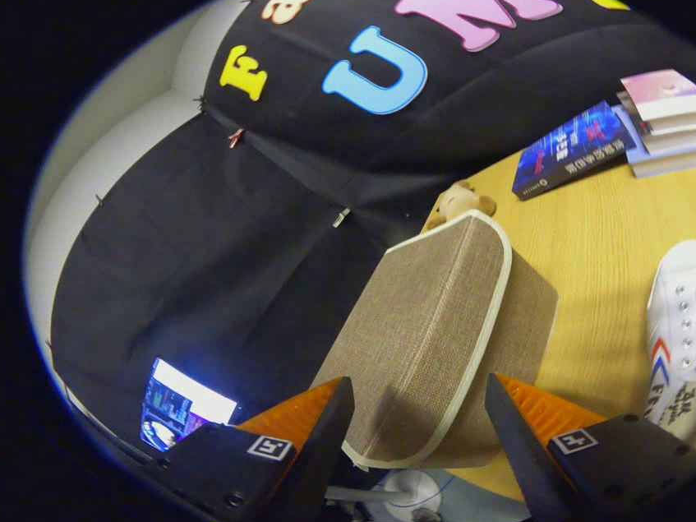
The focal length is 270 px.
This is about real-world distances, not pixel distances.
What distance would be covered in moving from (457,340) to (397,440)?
0.10 meters

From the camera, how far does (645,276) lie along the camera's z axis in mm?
154

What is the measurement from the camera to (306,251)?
1.15 meters

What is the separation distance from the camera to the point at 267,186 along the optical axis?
1.19 metres

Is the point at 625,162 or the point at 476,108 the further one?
the point at 476,108

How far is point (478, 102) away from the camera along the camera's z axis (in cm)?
58.1

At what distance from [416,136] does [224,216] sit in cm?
85.9

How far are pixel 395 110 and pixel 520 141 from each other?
0.42m

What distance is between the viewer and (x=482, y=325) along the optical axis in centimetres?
19.1

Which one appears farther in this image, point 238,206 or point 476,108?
point 238,206

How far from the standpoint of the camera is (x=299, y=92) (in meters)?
0.84

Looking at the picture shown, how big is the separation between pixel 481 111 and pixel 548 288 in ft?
2.17

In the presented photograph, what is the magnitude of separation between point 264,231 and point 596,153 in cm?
114.7

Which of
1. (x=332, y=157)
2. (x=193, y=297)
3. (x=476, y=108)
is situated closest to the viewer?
(x=476, y=108)

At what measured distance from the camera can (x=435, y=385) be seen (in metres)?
0.17

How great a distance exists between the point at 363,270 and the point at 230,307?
600mm

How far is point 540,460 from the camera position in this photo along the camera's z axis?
0.04 meters

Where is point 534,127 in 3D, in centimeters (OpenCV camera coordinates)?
(49.4, -46.1, 54.5)

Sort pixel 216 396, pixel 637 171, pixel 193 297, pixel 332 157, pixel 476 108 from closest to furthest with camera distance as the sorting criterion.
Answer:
pixel 637 171 < pixel 476 108 < pixel 216 396 < pixel 193 297 < pixel 332 157

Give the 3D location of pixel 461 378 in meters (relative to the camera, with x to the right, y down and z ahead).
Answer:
(0.081, 0.103, 0.172)

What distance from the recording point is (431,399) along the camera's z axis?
0.16 meters

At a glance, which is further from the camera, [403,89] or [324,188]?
[324,188]

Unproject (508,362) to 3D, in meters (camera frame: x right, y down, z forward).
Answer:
(0.148, 0.114, 0.208)
